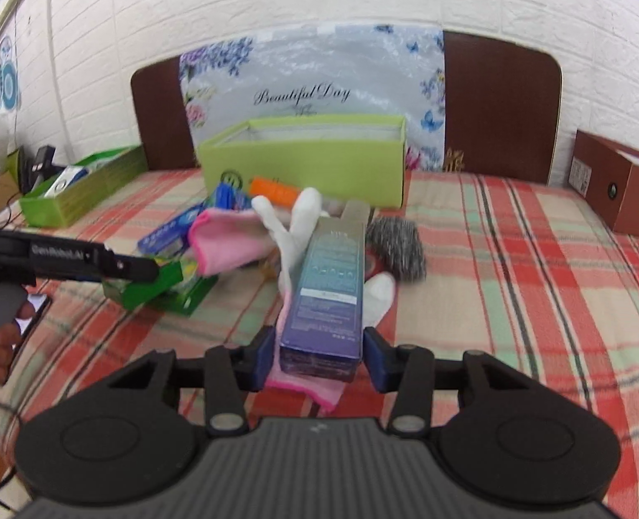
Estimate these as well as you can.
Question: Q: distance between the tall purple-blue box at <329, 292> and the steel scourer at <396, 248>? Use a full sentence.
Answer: Between the tall purple-blue box at <329, 292> and the steel scourer at <396, 248>, the distance is 144 mm.

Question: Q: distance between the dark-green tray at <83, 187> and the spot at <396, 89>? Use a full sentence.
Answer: Between the dark-green tray at <83, 187> and the spot at <396, 89>, the distance is 596 mm.

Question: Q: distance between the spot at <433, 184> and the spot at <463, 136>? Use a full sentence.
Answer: Between the spot at <433, 184> and the spot at <463, 136>, the distance is 116 mm.

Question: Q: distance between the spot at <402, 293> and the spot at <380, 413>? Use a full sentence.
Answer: Between the spot at <402, 293> and the spot at <380, 413>, the distance is 117 mm.

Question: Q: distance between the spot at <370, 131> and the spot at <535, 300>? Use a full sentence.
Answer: Between the spot at <370, 131> and the spot at <535, 300>, the distance is 352 mm.

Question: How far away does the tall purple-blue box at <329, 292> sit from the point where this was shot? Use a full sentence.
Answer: The depth of the tall purple-blue box at <329, 292> is 147 mm.

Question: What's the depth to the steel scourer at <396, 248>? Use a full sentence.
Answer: The steel scourer at <396, 248> has a depth from the camera of 273 mm.

